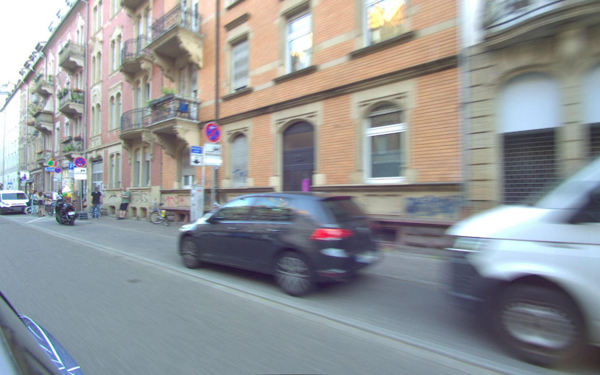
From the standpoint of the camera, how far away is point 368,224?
4.58 m

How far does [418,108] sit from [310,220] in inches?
174

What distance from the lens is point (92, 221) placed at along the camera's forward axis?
17207 millimetres

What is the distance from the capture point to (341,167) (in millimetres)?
8391

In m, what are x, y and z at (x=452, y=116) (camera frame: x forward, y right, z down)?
(6.62, 3.35, -1.45)

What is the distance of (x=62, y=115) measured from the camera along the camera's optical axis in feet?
81.3

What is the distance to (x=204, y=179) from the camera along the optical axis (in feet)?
40.8

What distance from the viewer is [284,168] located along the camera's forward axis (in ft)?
32.9

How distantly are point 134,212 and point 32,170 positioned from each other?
26.7 m

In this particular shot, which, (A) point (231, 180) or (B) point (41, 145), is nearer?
(A) point (231, 180)

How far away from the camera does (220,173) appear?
11.9 metres

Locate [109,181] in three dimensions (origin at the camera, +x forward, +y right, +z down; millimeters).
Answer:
(19877, -11844, -287)

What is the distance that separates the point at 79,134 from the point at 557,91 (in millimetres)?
28806

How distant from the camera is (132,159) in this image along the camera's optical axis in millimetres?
17172

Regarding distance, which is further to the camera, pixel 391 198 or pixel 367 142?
pixel 367 142

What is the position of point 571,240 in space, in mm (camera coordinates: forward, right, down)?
(2410, 2134, 409)

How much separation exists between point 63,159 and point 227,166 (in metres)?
22.8

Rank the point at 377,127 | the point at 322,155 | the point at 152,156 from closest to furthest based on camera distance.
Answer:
1. the point at 377,127
2. the point at 322,155
3. the point at 152,156

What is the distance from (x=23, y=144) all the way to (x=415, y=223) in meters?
49.9

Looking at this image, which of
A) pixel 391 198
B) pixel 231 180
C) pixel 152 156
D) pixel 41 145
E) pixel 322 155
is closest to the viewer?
pixel 391 198

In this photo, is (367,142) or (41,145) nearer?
(367,142)

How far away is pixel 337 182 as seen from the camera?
8.46 metres

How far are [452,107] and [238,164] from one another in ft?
24.4
